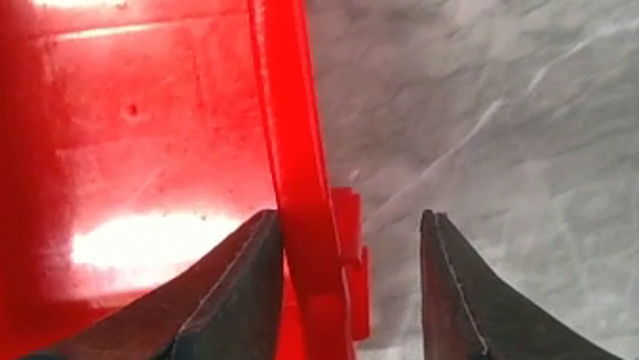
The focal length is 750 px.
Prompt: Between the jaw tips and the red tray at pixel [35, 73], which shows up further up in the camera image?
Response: In the camera image, the red tray at pixel [35, 73] appears further up.

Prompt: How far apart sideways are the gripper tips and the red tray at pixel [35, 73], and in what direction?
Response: 9.0 cm left to line up with the red tray at pixel [35, 73].

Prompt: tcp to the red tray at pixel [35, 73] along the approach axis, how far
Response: 6.2 cm ahead.

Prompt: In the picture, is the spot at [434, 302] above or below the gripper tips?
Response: In the picture, the spot at [434, 302] is below the gripper tips.

